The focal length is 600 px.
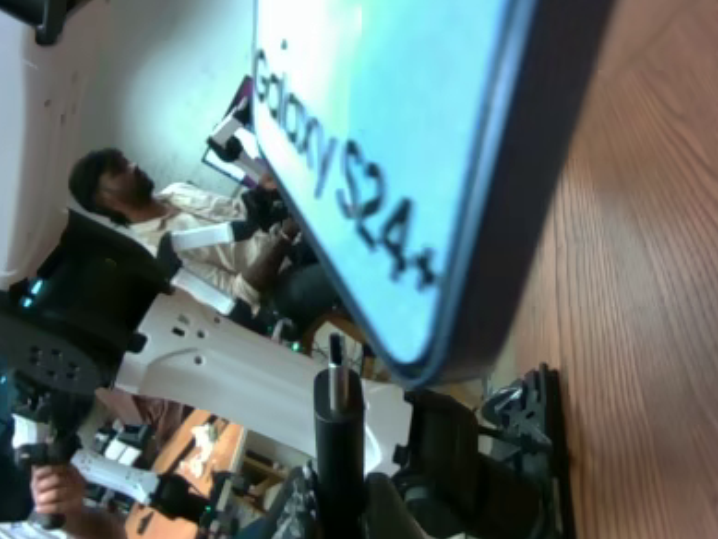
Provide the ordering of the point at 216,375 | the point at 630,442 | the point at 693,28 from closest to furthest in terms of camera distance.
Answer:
the point at 216,375 < the point at 630,442 < the point at 693,28

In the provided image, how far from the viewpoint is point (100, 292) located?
0.38 metres

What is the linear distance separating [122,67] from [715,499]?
12.400 feet

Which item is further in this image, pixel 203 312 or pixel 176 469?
pixel 176 469

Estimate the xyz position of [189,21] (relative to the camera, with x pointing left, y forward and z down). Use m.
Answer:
(0.982, 3.476, -1.435)

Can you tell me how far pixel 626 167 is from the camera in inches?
26.57

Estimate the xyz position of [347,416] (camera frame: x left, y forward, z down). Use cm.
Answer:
(0.2, 8.9, 2.2)

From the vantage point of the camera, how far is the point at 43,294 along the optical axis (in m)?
0.36

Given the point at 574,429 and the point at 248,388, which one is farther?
the point at 574,429

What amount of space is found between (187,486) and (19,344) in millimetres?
1223

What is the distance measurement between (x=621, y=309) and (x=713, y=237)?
0.330 feet

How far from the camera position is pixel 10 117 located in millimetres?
265

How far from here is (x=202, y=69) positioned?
11.534ft

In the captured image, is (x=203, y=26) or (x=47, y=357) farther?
(x=203, y=26)

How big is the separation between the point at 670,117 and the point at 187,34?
11.023 ft

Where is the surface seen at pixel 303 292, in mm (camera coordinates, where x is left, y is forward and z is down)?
(185, 2010, 79)

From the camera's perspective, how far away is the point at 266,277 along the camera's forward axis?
84.04 inches

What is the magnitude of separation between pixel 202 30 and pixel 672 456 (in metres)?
3.59

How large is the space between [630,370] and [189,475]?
162.8 centimetres

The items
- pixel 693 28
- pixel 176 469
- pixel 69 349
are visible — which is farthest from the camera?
pixel 176 469

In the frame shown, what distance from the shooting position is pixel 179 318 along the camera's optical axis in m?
0.40

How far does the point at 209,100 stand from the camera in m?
3.54

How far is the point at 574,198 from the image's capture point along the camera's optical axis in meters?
0.74
